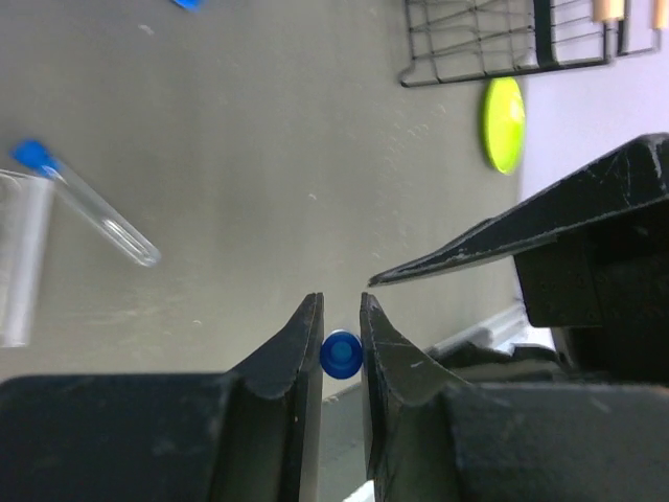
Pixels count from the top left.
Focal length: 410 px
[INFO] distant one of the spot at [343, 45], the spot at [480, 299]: The spot at [480, 299].
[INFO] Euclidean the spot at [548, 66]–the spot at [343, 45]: 6.8 inches.
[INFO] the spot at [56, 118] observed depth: 8.2 inches.
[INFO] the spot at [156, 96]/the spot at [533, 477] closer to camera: The spot at [533, 477].
